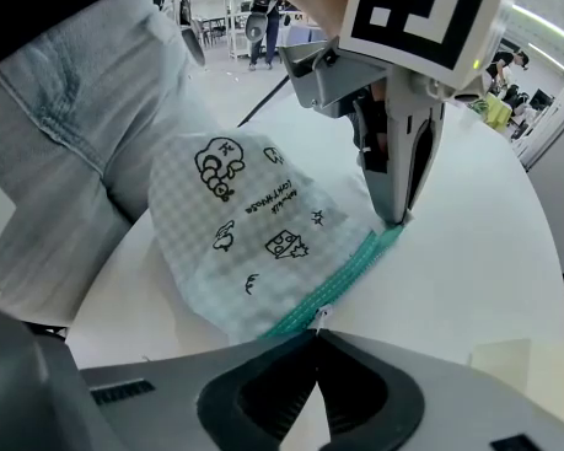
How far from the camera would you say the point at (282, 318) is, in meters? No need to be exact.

Approximately 0.11 meters

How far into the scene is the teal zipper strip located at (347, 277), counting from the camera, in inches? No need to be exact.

Approximately 5 inches

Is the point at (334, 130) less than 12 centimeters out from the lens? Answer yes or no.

No

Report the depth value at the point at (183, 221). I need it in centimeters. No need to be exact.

Approximately 13 centimeters

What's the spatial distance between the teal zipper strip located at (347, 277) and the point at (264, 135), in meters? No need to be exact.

Approximately 0.13 meters

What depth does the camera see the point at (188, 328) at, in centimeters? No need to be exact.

Approximately 13 centimeters

